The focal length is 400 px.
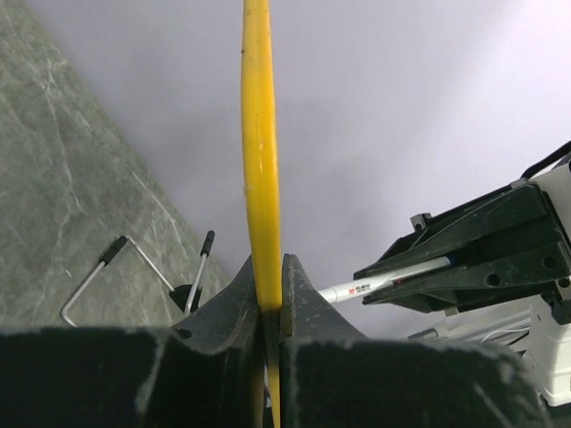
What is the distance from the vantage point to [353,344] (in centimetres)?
4.2

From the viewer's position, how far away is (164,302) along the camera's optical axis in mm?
532

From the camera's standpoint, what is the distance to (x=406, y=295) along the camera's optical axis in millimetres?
272

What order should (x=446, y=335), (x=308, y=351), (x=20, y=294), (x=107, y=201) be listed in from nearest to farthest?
(x=308, y=351) → (x=20, y=294) → (x=107, y=201) → (x=446, y=335)

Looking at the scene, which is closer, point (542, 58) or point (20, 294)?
point (20, 294)

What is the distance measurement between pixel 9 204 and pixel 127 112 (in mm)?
281

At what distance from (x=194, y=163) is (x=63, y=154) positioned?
0.216m

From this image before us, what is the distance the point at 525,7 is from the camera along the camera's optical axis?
55.5cm

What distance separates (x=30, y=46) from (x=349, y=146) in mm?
467

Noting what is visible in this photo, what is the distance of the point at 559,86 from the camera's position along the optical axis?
607 mm

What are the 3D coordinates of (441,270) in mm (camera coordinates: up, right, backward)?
(-36, 101, -255)

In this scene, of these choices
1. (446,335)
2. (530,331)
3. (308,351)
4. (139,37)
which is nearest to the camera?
(308,351)

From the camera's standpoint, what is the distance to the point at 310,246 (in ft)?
2.441

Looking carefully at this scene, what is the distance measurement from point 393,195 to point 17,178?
21.39 inches

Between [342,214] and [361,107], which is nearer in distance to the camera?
[361,107]

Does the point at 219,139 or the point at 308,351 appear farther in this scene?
the point at 219,139

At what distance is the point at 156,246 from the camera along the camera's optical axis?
571mm

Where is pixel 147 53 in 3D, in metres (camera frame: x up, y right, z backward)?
(0.236, -0.202, -0.588)

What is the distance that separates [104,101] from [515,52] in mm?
623

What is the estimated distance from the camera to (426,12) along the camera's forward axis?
1.839 feet

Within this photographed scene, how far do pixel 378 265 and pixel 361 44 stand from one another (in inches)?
17.38

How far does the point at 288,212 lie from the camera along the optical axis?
0.711 meters

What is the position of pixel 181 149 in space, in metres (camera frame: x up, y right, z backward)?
(0.104, -0.169, -0.653)
